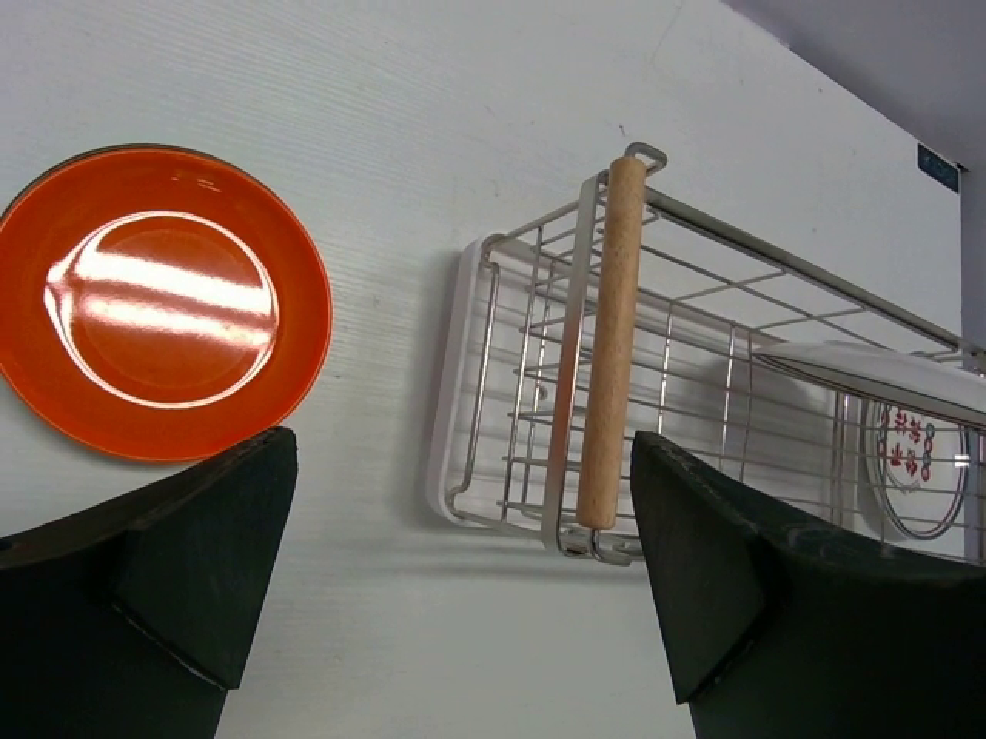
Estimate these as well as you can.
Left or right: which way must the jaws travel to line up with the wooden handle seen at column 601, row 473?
Right.
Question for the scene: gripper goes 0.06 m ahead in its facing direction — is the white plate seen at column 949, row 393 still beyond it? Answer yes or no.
Yes.
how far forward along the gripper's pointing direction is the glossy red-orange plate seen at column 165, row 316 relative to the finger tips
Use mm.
134 mm.
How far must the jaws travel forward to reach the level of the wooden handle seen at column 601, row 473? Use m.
0.030 m.
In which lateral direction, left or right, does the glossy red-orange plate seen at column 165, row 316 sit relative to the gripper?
Left.
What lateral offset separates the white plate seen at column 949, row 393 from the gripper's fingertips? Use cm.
Right by 27.4 cm.
